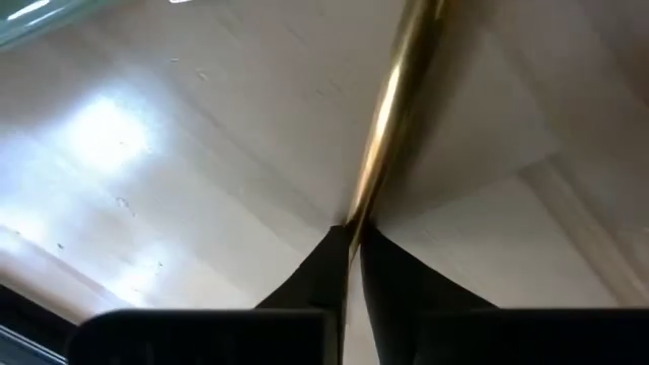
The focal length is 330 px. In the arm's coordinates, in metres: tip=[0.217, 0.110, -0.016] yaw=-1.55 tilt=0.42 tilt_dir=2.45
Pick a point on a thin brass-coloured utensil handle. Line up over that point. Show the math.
Thin brass-coloured utensil handle: pixel (394, 101)
Where the gripper would land: (357, 242)
Error right in the picture ≈ 0.008 m
Error up in the picture ≈ 0.055 m
Picture right, in the arm's axes = (cos(yaw), sin(yaw)) = (cos(-1.55), sin(-1.55)) = (0.021, -1.000)
Picture up, in the arm's axes = (-sin(yaw), cos(yaw)) = (1.000, 0.021)
Move = error right * picture right + error up * picture up = 0.008 * (0.021, -1.000) + 0.055 * (1.000, 0.021) = (0.055, -0.007) m
New position = tip + move = (0.217, 0.110) + (0.055, -0.007) = (0.272, 0.103) m
Length of the move = sqrt(0.055^2 + (-0.007)^2) = 0.055 m
Lined up before the move (within 0.02 m)? 0.055 >= 0.02, so no
